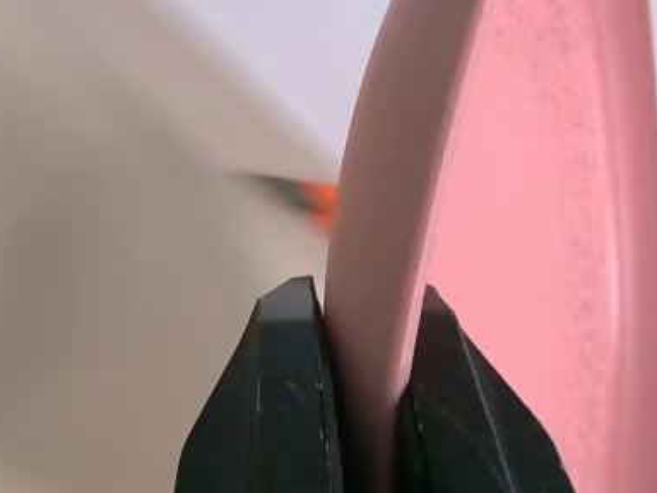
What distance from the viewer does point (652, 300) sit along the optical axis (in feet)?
0.790

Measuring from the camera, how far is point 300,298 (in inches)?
3.19

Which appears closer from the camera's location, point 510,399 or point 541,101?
point 510,399

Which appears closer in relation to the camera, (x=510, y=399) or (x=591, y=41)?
(x=510, y=399)

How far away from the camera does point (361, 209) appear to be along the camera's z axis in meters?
0.075

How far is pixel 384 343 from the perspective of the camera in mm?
70

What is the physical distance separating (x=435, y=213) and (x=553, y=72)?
0.133 metres

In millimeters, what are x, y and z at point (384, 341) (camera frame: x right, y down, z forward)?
(6, 10, 70)

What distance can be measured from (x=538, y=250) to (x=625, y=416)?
7.9 centimetres

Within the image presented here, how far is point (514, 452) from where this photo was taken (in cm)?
6.6

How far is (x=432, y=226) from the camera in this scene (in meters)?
0.069

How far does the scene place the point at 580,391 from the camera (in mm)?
218

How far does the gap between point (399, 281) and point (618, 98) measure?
0.577 ft

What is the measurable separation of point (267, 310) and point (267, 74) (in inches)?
18.61

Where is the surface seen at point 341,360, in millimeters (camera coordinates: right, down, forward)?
(1, 13, 75)

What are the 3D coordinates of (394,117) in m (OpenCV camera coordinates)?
(0.007, -0.014, 0.075)

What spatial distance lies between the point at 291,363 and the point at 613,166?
7.39 inches

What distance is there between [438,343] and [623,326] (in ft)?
0.610

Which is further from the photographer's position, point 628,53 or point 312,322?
point 628,53

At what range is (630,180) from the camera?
23.0cm

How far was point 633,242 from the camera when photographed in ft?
0.770
